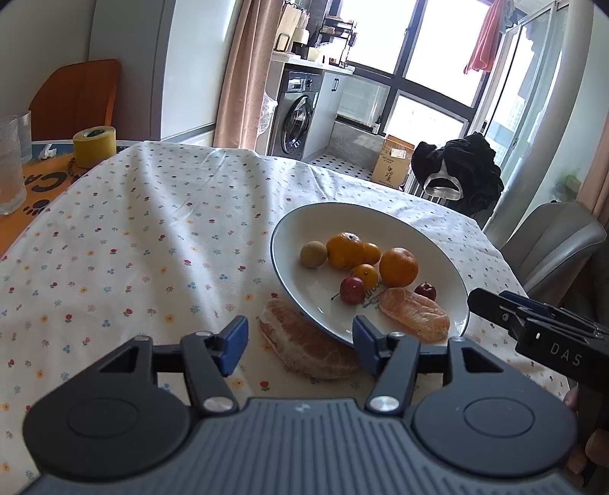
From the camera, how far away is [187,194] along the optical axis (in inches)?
13.51

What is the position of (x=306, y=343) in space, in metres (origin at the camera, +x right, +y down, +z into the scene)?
(0.004, 0.064, 0.197)

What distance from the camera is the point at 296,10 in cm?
118.7

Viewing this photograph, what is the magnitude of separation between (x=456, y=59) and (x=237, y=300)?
2.864 metres

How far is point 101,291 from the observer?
7.86 inches

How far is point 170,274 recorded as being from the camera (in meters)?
0.229

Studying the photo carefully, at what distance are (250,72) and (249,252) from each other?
1077 mm

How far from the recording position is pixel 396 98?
7.716 feet

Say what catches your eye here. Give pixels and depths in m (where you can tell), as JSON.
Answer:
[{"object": "white plate", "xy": [282, 229], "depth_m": 0.270}, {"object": "brownish round fruit", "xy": [313, 254], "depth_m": 0.271}, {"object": "grey chair", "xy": [552, 240]}, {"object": "yellow tape roll", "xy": [94, 147], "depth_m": 0.340}, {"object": "peeled orange", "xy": [414, 313], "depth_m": 0.235}]

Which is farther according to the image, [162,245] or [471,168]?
[471,168]

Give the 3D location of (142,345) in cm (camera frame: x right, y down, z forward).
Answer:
(-5.3, 3.1, 8.0)

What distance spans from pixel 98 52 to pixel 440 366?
4.413 feet

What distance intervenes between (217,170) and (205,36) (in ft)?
2.484

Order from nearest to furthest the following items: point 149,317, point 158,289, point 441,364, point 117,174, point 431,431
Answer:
point 431,431, point 441,364, point 149,317, point 158,289, point 117,174

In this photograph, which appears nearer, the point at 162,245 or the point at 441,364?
the point at 441,364

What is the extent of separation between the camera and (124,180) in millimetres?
334

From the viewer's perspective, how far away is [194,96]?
0.881m

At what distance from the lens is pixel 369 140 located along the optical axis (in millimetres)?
2631
